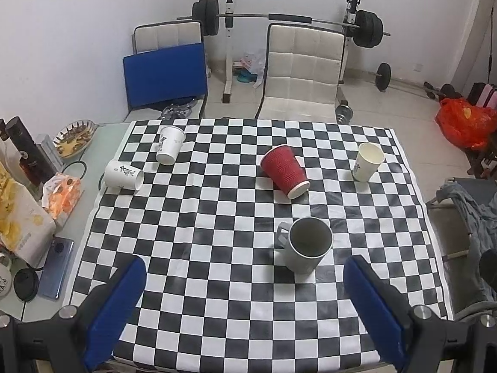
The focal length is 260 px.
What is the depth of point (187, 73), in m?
1.312
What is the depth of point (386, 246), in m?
0.540
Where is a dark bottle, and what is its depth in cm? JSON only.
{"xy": [31, 153], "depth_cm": 51.3}
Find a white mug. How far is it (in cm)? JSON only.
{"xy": [306, 239], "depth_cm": 50.0}
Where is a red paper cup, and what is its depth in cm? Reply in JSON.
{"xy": [280, 163], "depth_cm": 59.9}
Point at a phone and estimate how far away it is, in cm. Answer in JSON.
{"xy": [57, 260], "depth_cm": 50.0}
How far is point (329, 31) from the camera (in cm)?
111.6
